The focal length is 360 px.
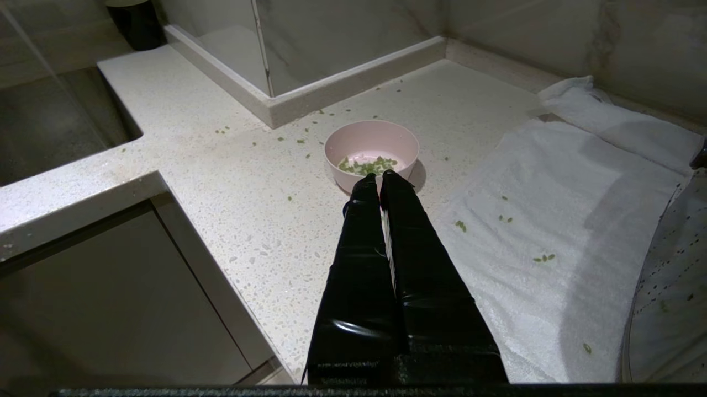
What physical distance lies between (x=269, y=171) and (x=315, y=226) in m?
0.12

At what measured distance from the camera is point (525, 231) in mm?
397

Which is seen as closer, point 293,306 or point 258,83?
point 293,306

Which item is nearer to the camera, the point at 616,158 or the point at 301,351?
the point at 301,351

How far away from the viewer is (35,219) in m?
0.44

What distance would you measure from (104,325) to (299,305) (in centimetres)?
45.5

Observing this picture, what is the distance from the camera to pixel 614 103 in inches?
20.99

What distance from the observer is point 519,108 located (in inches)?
23.16

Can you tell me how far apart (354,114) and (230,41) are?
0.752 feet

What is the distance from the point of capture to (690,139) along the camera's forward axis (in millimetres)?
458

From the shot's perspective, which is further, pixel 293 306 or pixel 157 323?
pixel 157 323

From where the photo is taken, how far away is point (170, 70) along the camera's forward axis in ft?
2.38

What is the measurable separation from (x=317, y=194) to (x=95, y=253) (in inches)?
13.62

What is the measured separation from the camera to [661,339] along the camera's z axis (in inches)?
8.13

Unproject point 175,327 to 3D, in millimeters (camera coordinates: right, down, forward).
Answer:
(-351, 250, 706)

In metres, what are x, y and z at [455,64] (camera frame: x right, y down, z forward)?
(0.208, -0.277, 0.718)

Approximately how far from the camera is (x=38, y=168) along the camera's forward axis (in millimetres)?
815

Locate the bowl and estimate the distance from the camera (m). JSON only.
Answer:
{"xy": [371, 154], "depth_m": 0.502}
